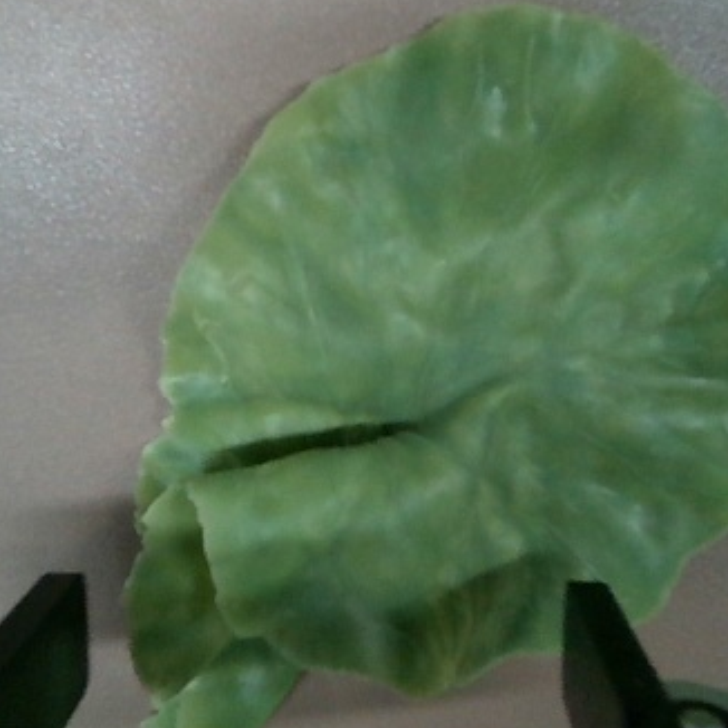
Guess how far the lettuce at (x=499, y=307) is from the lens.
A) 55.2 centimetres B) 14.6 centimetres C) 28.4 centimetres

B)

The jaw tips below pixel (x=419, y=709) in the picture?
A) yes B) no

B)

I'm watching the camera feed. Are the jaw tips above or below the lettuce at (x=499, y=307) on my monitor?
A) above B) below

B)

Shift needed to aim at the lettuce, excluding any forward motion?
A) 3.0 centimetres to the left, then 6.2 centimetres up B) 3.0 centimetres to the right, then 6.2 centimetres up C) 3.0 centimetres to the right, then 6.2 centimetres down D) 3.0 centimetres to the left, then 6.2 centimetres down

B)

